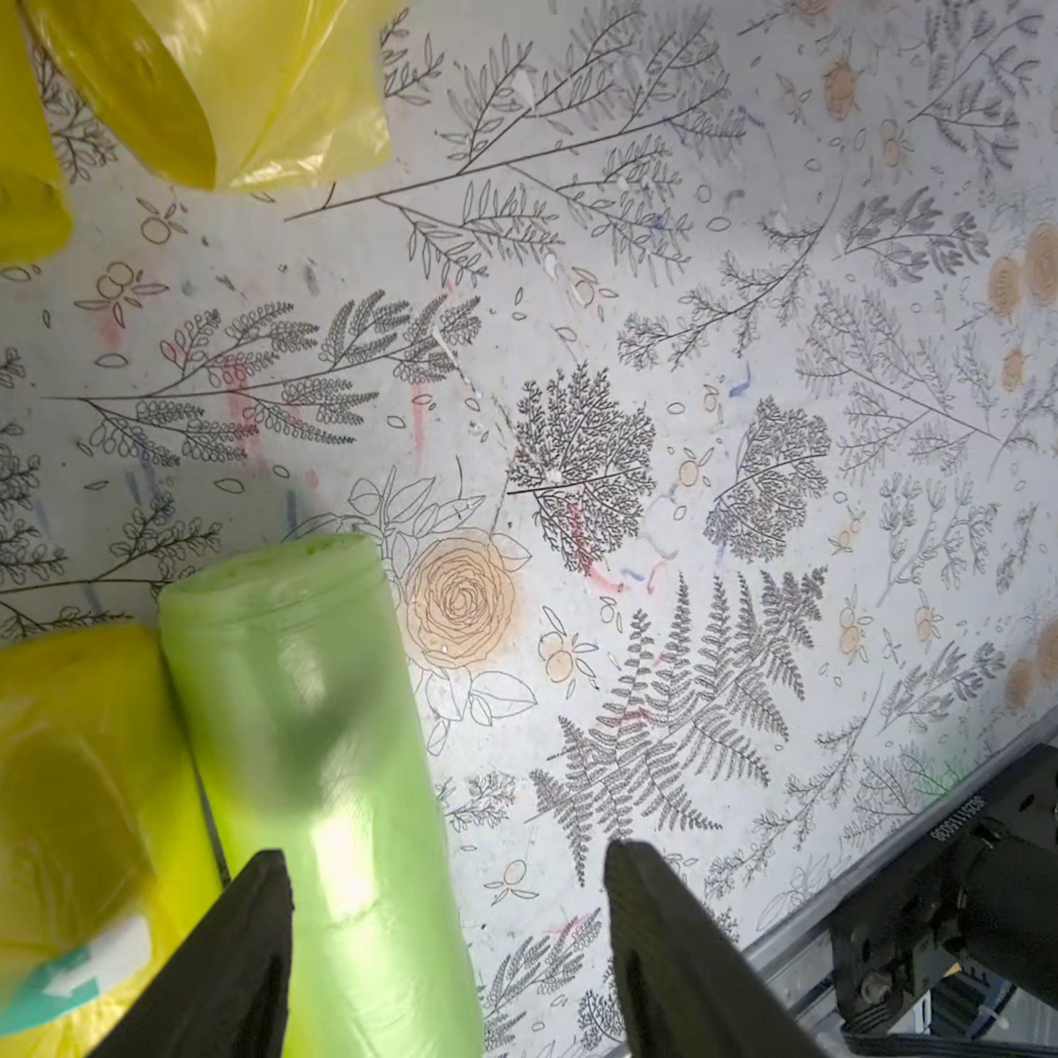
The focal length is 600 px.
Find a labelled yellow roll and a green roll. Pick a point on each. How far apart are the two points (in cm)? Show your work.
Labelled yellow roll: pixel (18, 769), depth ≈ 9.5 cm
Green roll: pixel (284, 648), depth ≈ 11.6 cm
Gap in the image plane ≈ 4.0 cm
Depth gap = 11.6 - 9.5 = 2.1 cm
Distance = sqrt(gap in the image plane^2 + depth gap^2) = sqrt(4.0^2 + 2.1^2) = 4.5 cm
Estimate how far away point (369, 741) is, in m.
0.129
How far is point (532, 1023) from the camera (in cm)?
21.1
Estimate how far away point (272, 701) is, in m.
0.117
